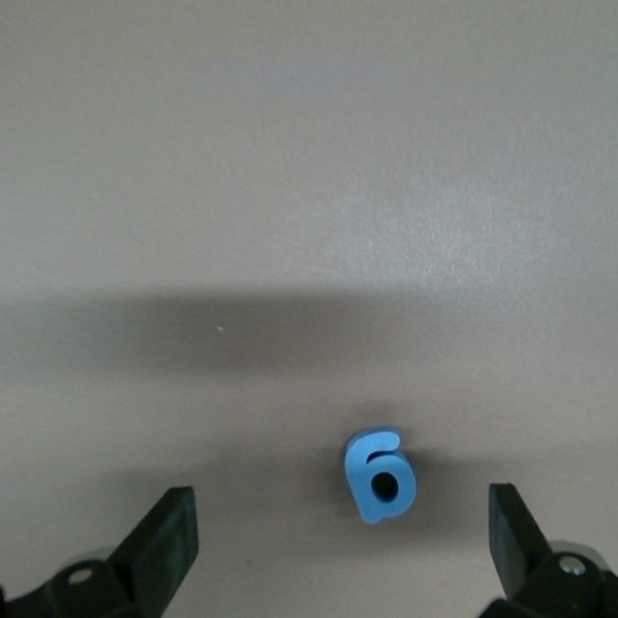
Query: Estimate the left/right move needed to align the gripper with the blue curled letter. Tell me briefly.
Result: 1.3 cm right, more or less.
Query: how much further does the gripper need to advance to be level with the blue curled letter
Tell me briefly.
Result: 2.6 cm.
